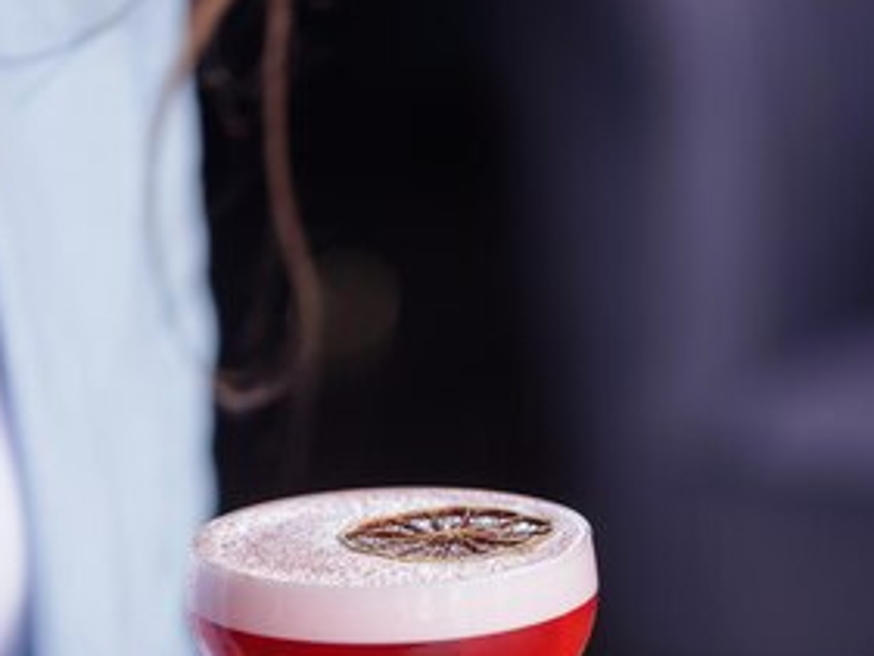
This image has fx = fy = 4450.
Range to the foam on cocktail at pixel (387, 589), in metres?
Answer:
approx. 0.967 metres
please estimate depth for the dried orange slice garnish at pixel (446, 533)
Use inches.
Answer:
approx. 39.6 inches
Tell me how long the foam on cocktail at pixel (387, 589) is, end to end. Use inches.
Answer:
approx. 3.5 inches
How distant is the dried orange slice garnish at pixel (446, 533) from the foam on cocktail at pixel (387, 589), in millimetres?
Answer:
approx. 43 millimetres
